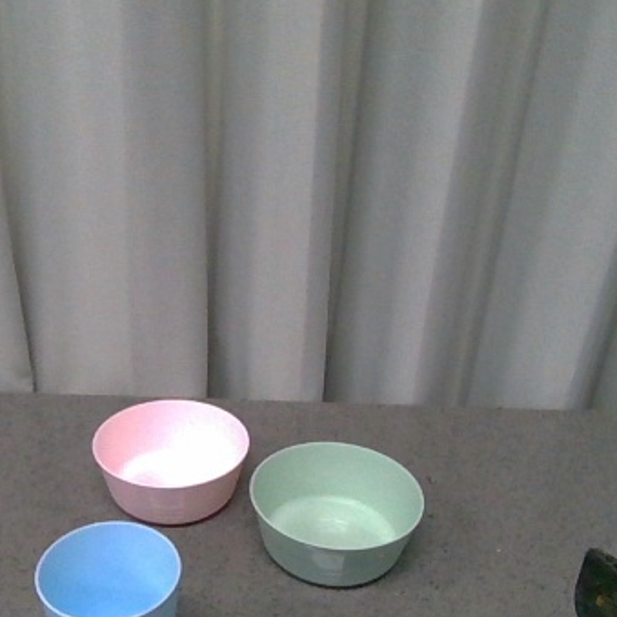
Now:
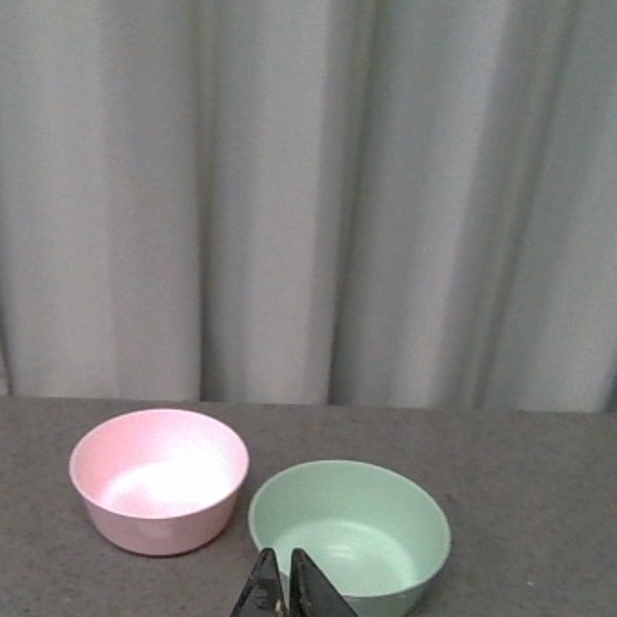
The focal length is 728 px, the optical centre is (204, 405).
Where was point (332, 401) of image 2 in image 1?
[326, 398]
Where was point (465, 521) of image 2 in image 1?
[442, 498]
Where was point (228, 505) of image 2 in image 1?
[232, 478]
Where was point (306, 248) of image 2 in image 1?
[302, 258]
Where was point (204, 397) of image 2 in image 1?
[211, 394]
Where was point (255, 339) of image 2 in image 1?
[257, 341]
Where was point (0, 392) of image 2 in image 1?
[27, 389]
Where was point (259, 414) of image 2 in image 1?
[260, 409]
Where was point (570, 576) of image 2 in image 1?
[534, 544]
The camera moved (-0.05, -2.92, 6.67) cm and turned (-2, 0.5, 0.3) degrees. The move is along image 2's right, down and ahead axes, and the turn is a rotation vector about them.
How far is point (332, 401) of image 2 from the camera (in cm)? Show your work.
In image 1: (326, 398)
Lens distortion: small
Without the rotation = (326, 398) rotated by (2, -0.5, -0.3) degrees = (319, 372)
Parallax in y = 372 − 401 = -29 px
Pixels from centre = 372 − 405 = -33 px
Depth = (focal length × move down − pixels from centre × move ahead) / parallax = (728 × (-2.92) − (-33) × 6.67) / (-29) = (-2125.76 − (-220.11)) / (-29) = -1905.65 / (-29) = 65.7 cm
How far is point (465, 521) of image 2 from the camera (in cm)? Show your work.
In image 1: (442, 498)
Lens distortion: small
Without the rotation = (442, 498) rotated by (2, -0.5, -0.3) degrees = (435, 471)
Parallax in y = 471 − 521 = -50 px
Pixels from centre = 471 − 405 = 66 px
Depth = (focal length × move down − pixels from centre × move ahead) / parallax = (728 × (-2.92) − 66 × 6.67) / (-50) = (-2125.76 − 440.22) / (-50) = -2565.98 / (-50) = 51.3 cm
